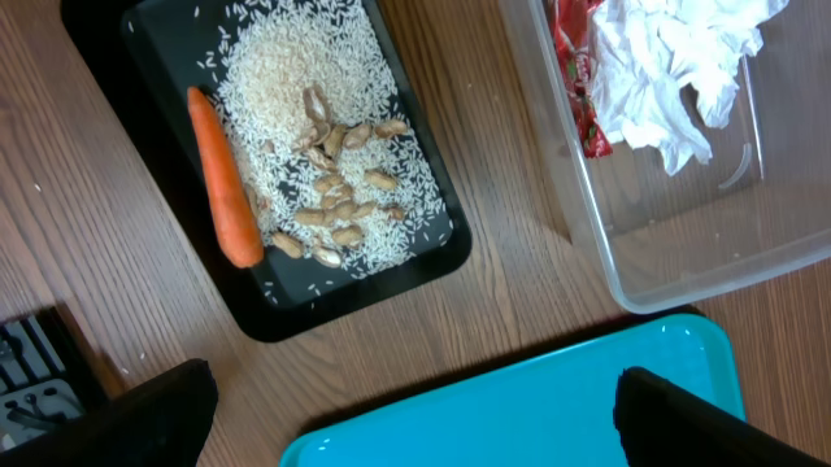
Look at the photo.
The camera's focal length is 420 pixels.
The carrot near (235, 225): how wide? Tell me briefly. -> 2.2 cm wide.
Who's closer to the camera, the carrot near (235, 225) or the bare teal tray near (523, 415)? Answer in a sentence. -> It's the carrot.
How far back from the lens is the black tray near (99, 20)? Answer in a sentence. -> It's about 28.5 cm away.
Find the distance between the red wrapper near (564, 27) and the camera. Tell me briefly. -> Somewhere near 27.3 cm.
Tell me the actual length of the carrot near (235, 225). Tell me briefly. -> Somewhere around 13.4 cm.
